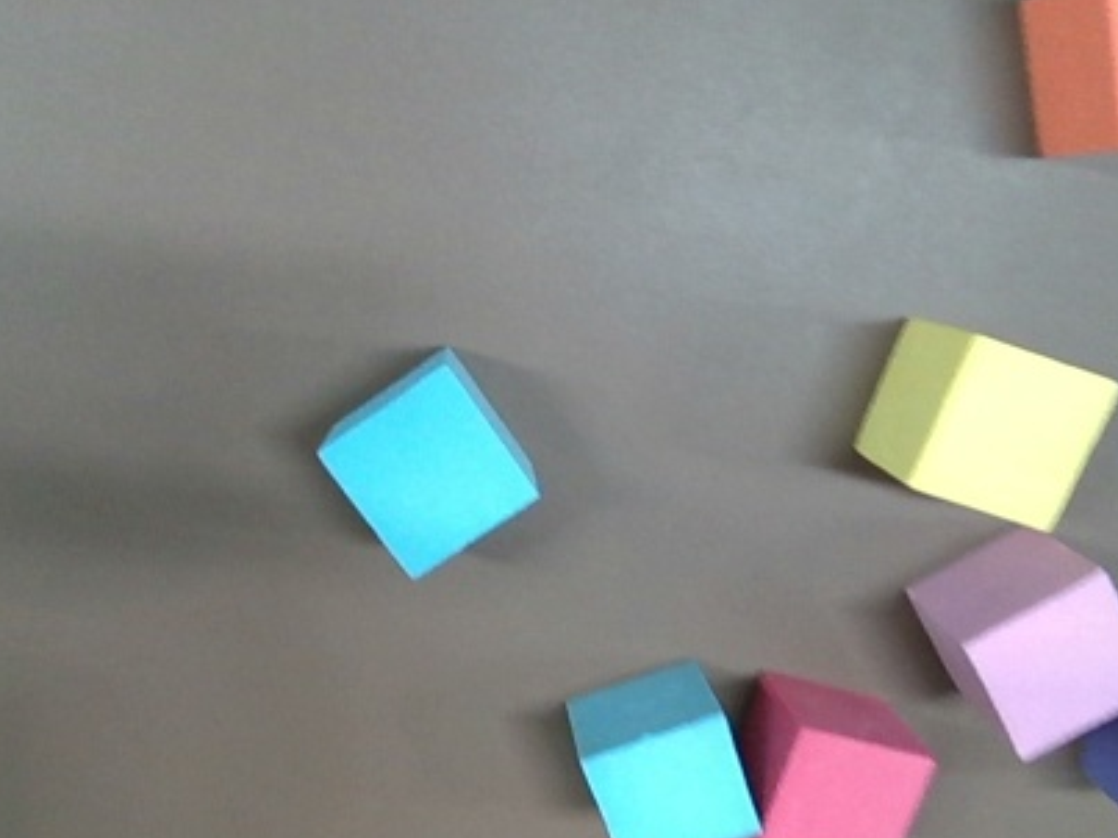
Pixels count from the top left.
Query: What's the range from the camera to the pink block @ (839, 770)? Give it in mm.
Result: 439mm
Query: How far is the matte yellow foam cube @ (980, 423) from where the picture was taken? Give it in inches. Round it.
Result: 15in
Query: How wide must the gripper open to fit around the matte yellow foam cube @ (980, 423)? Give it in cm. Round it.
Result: 6cm
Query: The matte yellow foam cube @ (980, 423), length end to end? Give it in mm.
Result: 84mm
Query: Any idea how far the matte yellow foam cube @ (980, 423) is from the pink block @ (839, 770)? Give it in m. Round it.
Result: 0.15m
